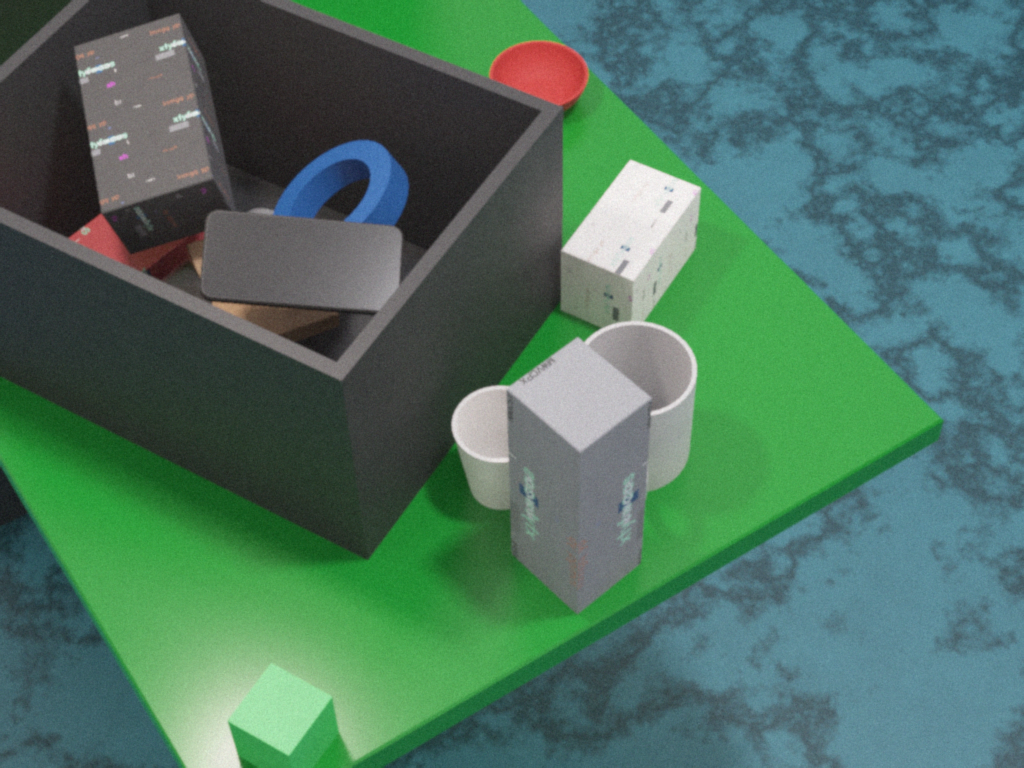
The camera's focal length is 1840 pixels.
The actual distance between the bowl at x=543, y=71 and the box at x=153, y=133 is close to 46 centimetres.
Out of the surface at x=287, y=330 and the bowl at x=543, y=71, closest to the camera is the surface at x=287, y=330.
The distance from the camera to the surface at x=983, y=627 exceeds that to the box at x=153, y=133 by 70 centimetres.
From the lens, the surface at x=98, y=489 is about 144 centimetres away.
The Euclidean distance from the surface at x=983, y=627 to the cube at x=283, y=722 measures 108 centimetres.
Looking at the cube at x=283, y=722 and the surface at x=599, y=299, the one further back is the surface at x=599, y=299.
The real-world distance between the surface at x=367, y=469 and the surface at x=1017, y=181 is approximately 147 centimetres.
